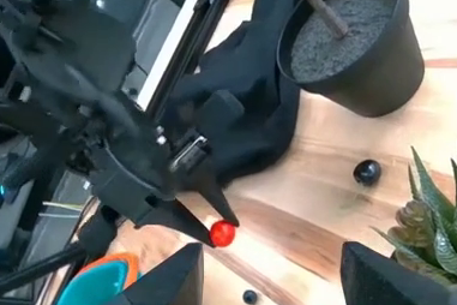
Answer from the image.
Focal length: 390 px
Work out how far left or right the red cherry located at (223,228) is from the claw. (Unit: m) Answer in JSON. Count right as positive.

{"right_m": -0.027}

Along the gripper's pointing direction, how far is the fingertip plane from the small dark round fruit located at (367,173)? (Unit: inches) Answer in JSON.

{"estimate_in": 9.4}

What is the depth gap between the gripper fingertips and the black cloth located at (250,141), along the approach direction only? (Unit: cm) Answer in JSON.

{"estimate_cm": 37.0}

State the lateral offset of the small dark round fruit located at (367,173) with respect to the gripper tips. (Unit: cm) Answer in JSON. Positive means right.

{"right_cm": 10.4}

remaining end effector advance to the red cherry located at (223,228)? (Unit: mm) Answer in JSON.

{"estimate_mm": 240}

